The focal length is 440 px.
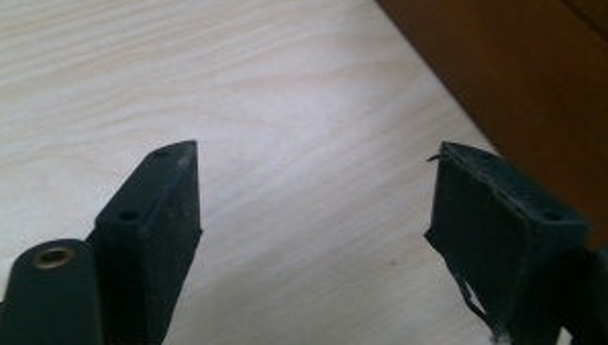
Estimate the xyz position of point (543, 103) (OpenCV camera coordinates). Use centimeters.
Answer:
(6.5, -1.9, 12.3)

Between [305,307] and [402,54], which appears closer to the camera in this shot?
[305,307]

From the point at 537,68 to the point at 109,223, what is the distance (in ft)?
0.367

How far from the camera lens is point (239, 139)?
0.459ft

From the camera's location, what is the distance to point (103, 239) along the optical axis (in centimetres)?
6.7

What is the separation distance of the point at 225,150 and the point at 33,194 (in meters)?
0.057

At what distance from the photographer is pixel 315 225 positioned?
0.423ft

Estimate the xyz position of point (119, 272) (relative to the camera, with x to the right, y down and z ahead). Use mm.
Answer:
(-29, 15, 68)

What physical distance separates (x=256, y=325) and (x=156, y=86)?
84 mm

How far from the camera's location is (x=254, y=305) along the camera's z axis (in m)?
0.116

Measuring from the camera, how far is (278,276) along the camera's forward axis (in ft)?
0.396

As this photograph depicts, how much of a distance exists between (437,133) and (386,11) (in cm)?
5.4

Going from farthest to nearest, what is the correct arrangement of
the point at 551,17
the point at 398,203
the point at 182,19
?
the point at 182,19
the point at 398,203
the point at 551,17

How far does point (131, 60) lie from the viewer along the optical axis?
15.1cm

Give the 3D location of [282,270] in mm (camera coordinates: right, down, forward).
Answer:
(-6, 27, 122)

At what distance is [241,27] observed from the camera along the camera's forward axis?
6.41 inches

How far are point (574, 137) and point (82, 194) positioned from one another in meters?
0.136

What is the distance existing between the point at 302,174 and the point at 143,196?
0.068 m

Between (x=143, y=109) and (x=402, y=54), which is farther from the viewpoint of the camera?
(x=402, y=54)

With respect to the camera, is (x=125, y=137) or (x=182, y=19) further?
(x=182, y=19)

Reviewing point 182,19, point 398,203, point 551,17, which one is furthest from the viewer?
point 182,19

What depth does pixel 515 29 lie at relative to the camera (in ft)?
0.396

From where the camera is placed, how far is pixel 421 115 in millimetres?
151
